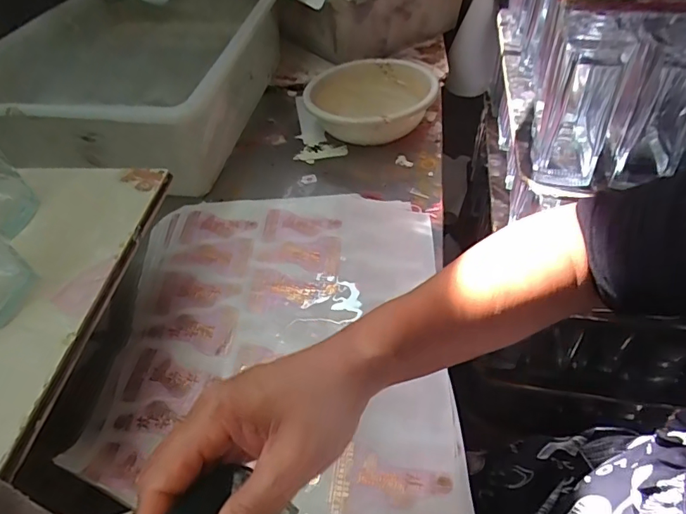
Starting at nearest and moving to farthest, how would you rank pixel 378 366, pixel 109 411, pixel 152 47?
pixel 378 366 → pixel 109 411 → pixel 152 47

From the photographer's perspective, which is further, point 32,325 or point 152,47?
point 152,47

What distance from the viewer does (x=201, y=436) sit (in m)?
0.221

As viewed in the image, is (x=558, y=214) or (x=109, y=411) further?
(x=109, y=411)

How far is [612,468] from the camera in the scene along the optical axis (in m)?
0.379

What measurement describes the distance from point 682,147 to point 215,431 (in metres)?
0.488

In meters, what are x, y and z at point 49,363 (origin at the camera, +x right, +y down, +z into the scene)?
(-0.205, 0.075, 0.341)

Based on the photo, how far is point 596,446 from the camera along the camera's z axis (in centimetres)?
43.8

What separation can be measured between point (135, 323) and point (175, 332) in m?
0.047

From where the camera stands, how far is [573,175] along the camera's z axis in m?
0.507

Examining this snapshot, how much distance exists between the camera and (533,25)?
2.227ft

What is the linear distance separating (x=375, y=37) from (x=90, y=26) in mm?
475

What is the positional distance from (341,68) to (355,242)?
0.333 meters

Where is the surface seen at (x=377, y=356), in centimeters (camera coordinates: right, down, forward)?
(1.8, 5.2, 25.6)

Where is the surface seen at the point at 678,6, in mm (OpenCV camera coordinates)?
(238, -178, 345)

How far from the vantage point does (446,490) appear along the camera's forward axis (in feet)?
1.238

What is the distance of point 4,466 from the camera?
29.5 cm

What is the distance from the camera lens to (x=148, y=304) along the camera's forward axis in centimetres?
54.3

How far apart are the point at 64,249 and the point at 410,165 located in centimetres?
43.9

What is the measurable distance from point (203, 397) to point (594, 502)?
0.300 metres

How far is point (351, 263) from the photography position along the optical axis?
554mm

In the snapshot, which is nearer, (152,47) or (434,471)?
(434,471)

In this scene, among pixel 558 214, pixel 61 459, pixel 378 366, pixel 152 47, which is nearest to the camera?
pixel 378 366
